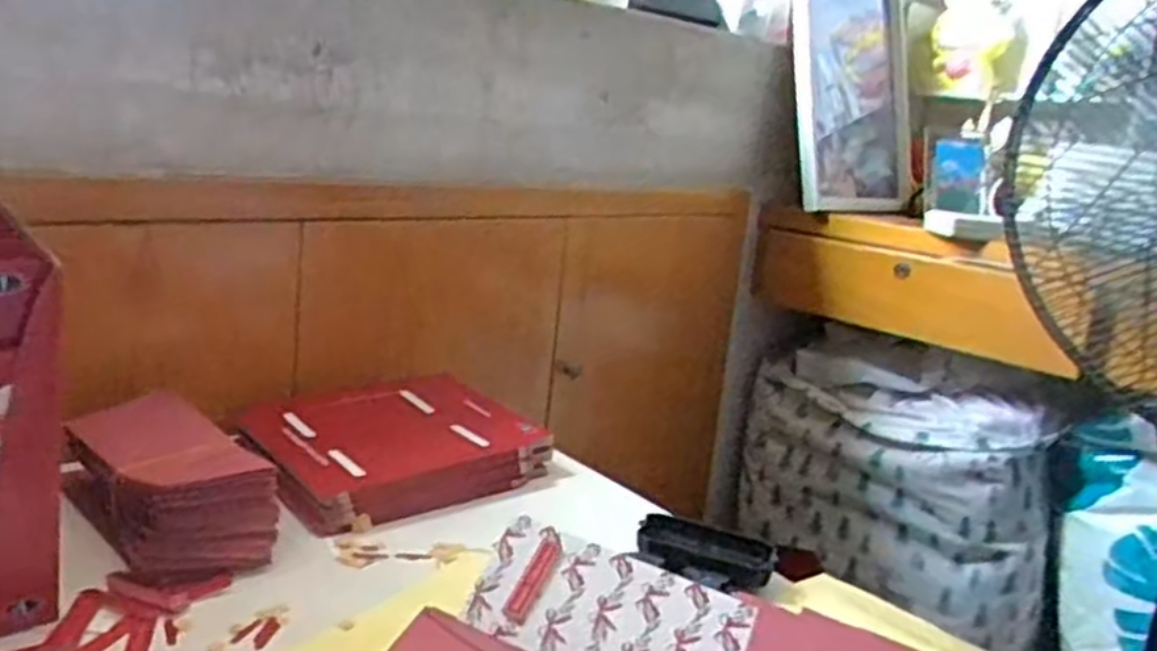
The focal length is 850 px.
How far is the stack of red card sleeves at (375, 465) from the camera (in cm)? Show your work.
Edges: (279, 493), (548, 431)
Physical size ≈ 27.7 cm
Apparent size = √((548 - 279)² + (493 - 431)²) = 276 px
Depth = focal length · physical size / apparent size = 850 · 27.7 / 276 = 85.3 cm
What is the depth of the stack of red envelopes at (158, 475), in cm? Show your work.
Edges: (63, 487), (277, 487)
Physical size ≈ 17.4 cm
Apparent size = 277 - 63 = 214 px
Depth = focal length · physical size / apparent size = 850 · 17.4 / 214 = 69.1 cm
